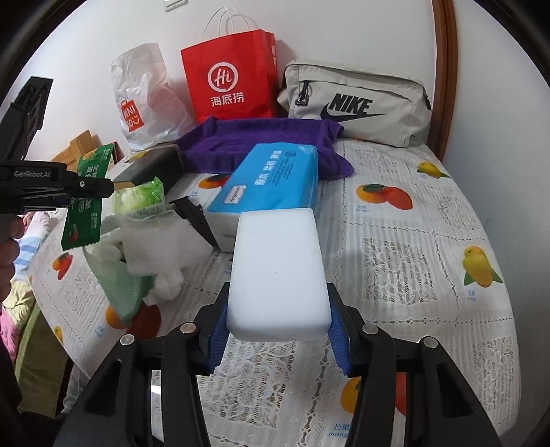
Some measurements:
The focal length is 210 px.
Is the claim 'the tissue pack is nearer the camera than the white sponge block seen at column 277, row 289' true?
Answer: No.
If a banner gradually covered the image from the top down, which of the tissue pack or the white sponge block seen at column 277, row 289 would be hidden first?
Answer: The tissue pack.
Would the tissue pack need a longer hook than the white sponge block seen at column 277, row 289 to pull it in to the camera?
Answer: Yes.
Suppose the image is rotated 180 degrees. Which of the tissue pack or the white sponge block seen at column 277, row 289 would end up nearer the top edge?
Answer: The white sponge block.
